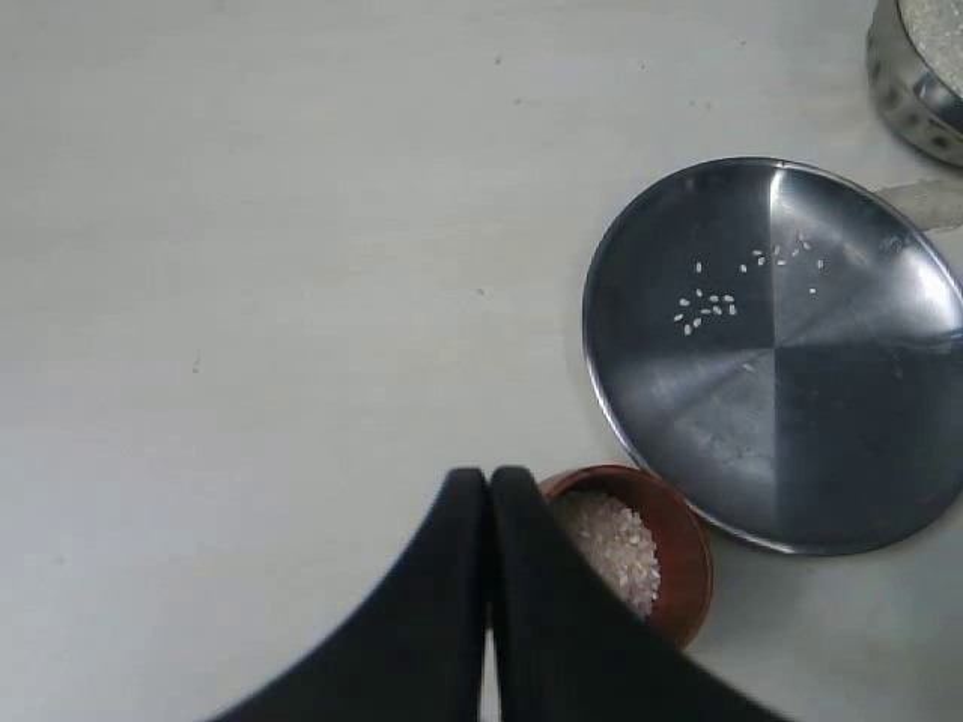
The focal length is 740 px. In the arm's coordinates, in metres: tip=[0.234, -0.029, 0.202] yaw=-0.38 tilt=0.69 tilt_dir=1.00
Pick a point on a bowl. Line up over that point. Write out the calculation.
Bowl: at (914, 101)
Where the gripper would land: (404, 554)
Error right in the image ≈ 0.251 m
Error up in the image ≈ 0.226 m
Image right, in the arm's axes = (cos(yaw), sin(yaw)) = (cos(-0.38), sin(-0.38)) = (0.929, -0.371)
Image up, in the arm's axes = (-sin(yaw), cos(yaw)) = (0.371, 0.929)
Move = error right × image right + error up × image up = 0.251 × (0.929, -0.371) + 0.226 × (0.371, 0.929) = (0.317, 0.117) m
New position = tip + move = (0.234, -0.029) + (0.317, 0.117) = (0.551, 0.088) m
Length of the move = √(0.317² + 0.117²) = 0.338 m
Lined up before moving (within 0.02 m)? 0.338 ≥ 0.02, so no
